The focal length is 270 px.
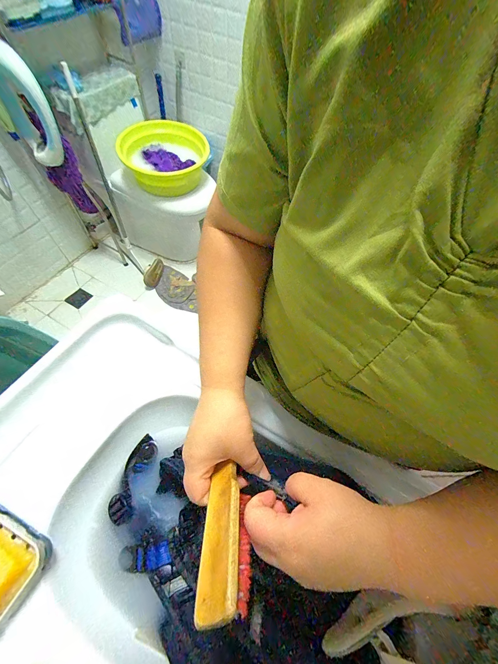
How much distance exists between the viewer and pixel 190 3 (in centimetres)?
103.0

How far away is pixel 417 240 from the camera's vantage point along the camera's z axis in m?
0.155

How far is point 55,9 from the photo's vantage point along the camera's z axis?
33.83 inches

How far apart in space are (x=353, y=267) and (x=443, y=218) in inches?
2.04

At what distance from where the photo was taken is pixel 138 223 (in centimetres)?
141.6

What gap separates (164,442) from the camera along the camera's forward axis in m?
0.454

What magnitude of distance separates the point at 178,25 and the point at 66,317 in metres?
1.420

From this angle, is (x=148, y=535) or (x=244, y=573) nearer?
(x=244, y=573)

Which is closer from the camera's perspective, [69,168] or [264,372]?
[264,372]

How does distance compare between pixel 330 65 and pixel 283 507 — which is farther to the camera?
pixel 283 507

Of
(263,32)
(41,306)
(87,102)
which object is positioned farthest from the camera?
(41,306)

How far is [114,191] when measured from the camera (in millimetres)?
1343

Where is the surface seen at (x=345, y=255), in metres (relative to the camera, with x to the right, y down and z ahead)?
(0.064, -0.050, 0.178)

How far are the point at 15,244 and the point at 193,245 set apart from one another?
813 mm

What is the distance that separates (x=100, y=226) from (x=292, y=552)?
5.751 feet

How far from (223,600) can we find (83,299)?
154.0 centimetres

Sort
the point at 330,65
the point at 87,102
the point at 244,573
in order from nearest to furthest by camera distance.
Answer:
1. the point at 330,65
2. the point at 244,573
3. the point at 87,102

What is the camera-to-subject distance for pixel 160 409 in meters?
0.443

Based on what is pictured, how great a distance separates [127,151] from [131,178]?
0.127 m

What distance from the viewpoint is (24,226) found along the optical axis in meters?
1.210

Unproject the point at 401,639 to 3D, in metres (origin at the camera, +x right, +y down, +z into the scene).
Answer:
(0.171, 0.345, 0.302)

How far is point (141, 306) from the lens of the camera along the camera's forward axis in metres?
1.461

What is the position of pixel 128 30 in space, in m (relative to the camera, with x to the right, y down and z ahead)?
(-0.481, -1.201, 1.076)
